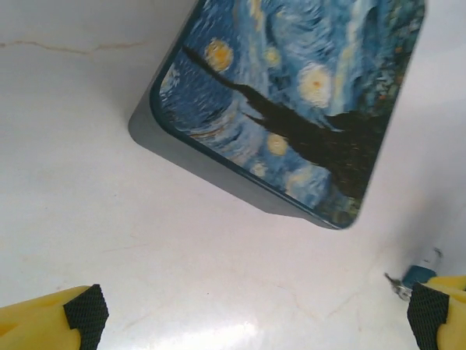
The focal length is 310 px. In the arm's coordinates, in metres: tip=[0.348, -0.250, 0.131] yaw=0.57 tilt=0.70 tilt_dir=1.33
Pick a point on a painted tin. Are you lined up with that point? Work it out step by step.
Painted tin: at (288, 101)
Where the gripper would land if lowered straight down: (158, 244)
Error right in the image ≈ 0.045 m
Error up in the image ≈ 0.077 m
Image right, in the arm's axes = (cos(yaw), sin(yaw)) = (cos(0.57), sin(0.57)) = (0.842, 0.540)
Image up, in the arm's axes = (-sin(yaw), cos(yaw)) = (-0.540, 0.842)
Move = error right × image right + error up × image up = 0.045 × (0.842, 0.540) + 0.077 × (-0.540, 0.842) = (-0.004, 0.089) m
Target = tip + move = (0.348, -0.250) + (-0.004, 0.089) = (0.344, -0.161) m
Distance to move = √((-0.004)² + 0.089²) = 0.089 m
Lined up (within 0.02 m)? 0.089 ≥ 0.02, so no
